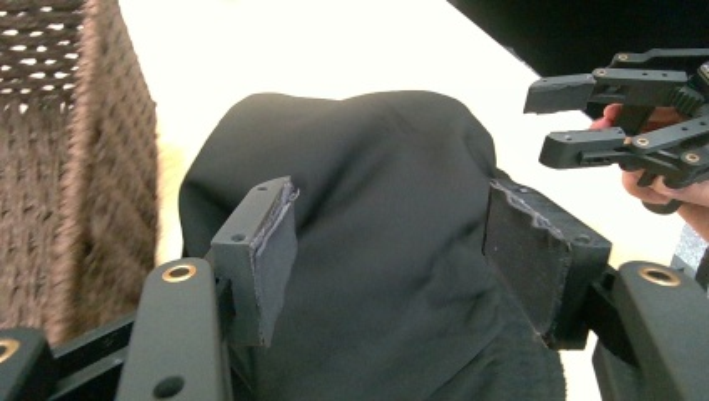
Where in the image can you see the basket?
(76, 167)

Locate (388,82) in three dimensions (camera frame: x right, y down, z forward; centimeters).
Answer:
(3.6, -12.4, 38.2)

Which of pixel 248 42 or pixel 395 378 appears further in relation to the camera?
pixel 248 42

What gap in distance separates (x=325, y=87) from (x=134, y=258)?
226 mm

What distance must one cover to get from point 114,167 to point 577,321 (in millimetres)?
220

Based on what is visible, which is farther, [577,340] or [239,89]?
[239,89]

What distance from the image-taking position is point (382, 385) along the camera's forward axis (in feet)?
0.825

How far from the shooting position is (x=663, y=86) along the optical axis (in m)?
0.225

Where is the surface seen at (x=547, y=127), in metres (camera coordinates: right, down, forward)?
(0.224, -0.085, 0.419)

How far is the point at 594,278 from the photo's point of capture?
72 mm

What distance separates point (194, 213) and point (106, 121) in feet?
0.224

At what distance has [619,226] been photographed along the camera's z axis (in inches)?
14.97

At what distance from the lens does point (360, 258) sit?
0.265 m

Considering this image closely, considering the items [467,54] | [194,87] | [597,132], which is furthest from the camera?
[467,54]

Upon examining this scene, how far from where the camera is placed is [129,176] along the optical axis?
21.8 cm

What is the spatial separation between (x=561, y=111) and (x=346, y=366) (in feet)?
0.757

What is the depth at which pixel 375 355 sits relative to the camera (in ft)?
0.841

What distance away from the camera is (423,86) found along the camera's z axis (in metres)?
0.394
